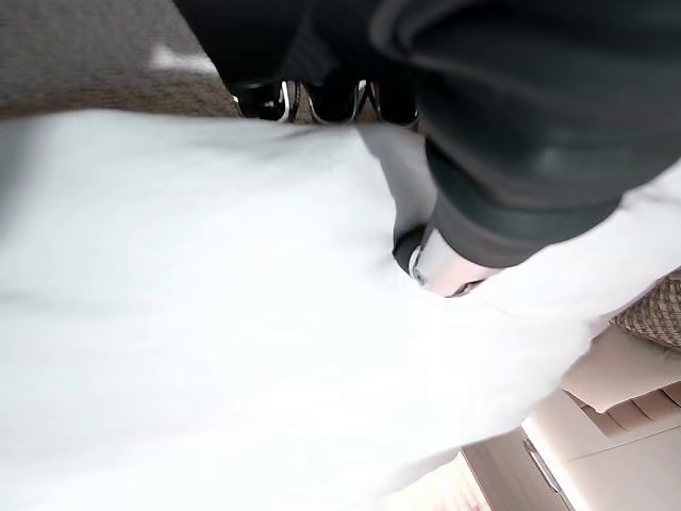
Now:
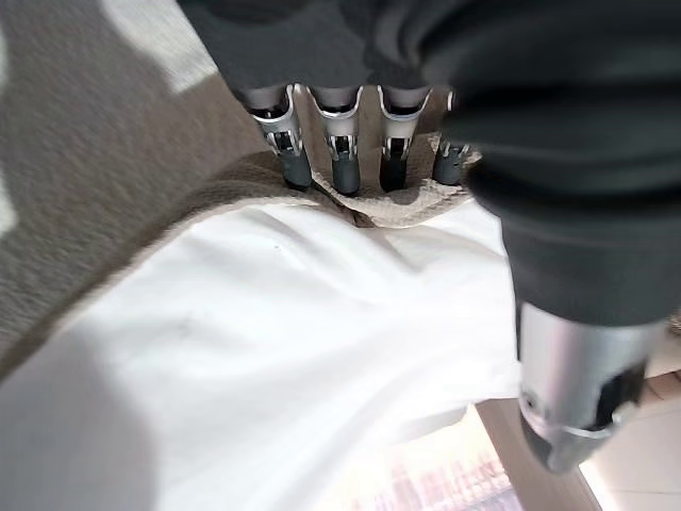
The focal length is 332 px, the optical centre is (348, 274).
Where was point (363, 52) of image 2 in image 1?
moved
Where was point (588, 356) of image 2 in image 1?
moved
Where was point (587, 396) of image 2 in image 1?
moved
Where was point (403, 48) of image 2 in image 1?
on the gripper
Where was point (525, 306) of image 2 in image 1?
on the gripper
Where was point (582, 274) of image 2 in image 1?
on the gripper
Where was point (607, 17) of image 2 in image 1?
on the gripper
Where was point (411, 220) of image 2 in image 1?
out of view
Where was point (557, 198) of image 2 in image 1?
on the gripper
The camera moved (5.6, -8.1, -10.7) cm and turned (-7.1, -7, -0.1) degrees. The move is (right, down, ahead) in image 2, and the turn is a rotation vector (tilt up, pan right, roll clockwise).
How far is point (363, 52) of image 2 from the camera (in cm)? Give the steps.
In image 1: it moved, so can't triangulate
Estimated depth: about 7.5 cm
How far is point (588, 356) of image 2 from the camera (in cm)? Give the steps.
In image 1: it moved, so can't triangulate
Estimated depth: about 7.6 cm
